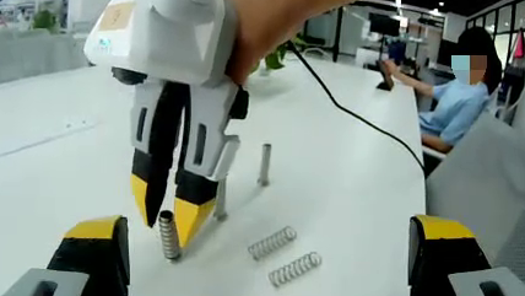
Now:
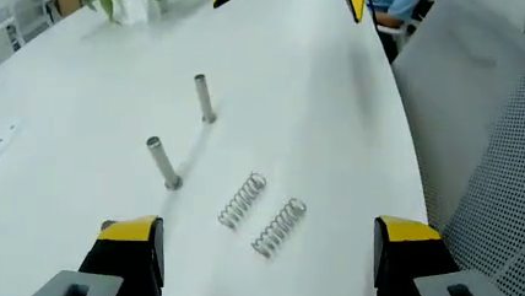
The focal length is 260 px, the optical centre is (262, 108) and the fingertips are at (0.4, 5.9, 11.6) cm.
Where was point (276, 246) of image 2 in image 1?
[287, 281]
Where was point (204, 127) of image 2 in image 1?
[257, 186]
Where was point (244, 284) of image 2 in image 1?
out of view
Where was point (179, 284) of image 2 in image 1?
[197, 293]
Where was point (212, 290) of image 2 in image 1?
out of view
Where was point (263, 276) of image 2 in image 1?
out of view
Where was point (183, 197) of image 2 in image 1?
[224, 227]
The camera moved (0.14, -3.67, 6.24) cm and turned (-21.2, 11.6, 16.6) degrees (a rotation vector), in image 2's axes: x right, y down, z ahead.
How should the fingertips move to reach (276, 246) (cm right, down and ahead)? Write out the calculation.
In image 1: (287, 281)
Lens distortion: too large to triangulate
Estimated depth ≈ 18.1 cm
Right of the camera ≈ 1.0 cm
Down from the camera ≈ 10.6 cm
Offset = (right, down, depth) − fingertips = (1.0, 10.6, 18.1) − (0.4, 5.9, 11.6) = (0.6, 4.7, 6.5) cm
Between the fingers? no
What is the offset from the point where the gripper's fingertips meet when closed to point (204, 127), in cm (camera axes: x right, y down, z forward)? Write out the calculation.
In image 1: (257, 186)
Lens distortion: too large to triangulate
Estimated depth ≈ 29.0 cm
Right of the camera ≈ -6.7 cm
Down from the camera ≈ 2.1 cm
Offset = (right, down, depth) − fingertips = (-6.7, 2.1, 29.0) − (0.4, 5.9, 11.6) = (-7.1, -3.8, 17.4) cm
Between the fingers? no
